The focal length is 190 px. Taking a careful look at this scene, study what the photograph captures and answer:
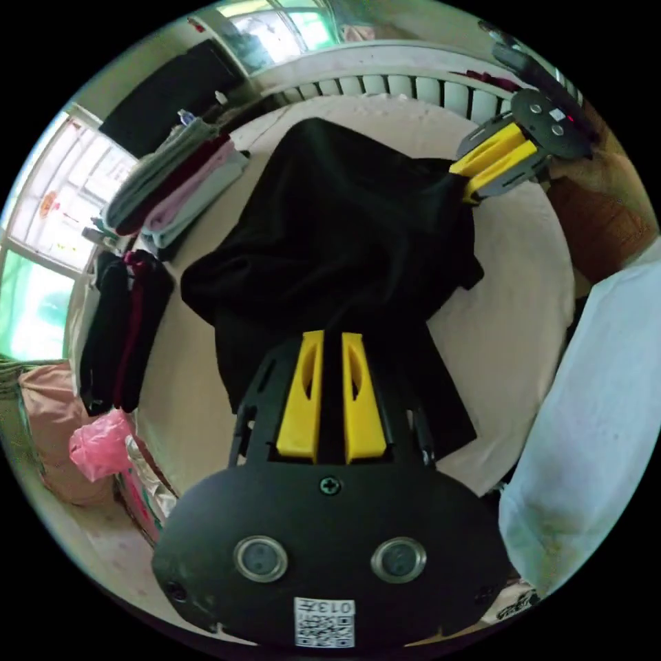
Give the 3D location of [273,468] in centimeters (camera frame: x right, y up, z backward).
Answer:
(-1.9, -4.0, -4.9)

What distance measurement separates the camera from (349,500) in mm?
42

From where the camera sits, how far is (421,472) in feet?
0.158

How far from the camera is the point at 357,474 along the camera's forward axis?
4.8cm

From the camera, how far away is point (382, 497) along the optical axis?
0.042 metres

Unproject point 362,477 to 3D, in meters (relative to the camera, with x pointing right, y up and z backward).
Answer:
(0.008, -0.041, -0.048)

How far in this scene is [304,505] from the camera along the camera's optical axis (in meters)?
0.041

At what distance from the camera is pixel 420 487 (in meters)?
0.044

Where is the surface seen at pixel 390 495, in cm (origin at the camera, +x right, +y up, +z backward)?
(1.6, -4.5, -4.3)

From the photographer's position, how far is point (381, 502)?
4.1cm

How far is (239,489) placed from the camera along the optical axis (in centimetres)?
4.2

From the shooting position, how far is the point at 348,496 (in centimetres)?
4.3
